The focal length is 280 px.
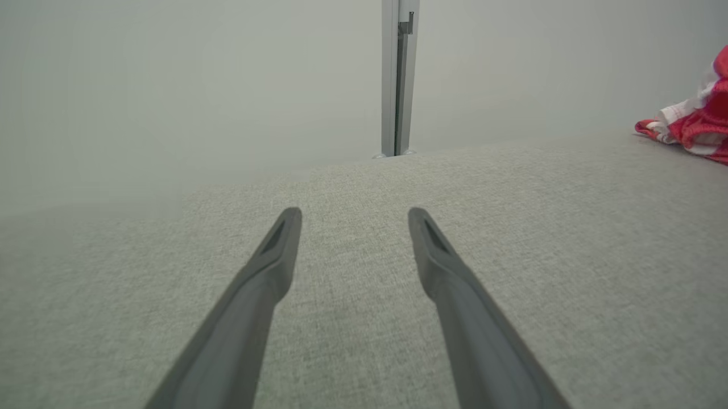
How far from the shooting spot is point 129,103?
438 mm

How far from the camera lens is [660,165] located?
24.7 cm

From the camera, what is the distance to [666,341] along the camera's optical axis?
10.9cm

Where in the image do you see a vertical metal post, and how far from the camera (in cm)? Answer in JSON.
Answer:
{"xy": [398, 79], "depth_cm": 54.2}

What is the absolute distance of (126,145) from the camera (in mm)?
468

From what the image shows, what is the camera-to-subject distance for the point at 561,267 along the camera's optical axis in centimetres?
14.7

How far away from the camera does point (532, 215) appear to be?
0.19 m

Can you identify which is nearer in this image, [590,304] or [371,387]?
[371,387]

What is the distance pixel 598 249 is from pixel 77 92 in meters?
0.67

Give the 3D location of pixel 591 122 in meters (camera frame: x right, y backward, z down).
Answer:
(0.569, -0.683, -0.189)

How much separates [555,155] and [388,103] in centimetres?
33.7

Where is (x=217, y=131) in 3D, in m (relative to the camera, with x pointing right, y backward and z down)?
(-0.264, -0.492, -0.118)

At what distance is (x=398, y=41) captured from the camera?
1.650 feet

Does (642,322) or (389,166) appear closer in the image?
(642,322)

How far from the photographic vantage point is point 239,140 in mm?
510

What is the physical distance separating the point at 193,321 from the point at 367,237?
10.1 cm

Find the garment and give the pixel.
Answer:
(690, 122)

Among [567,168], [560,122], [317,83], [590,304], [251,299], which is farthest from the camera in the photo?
[560,122]

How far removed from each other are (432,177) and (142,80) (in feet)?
1.58
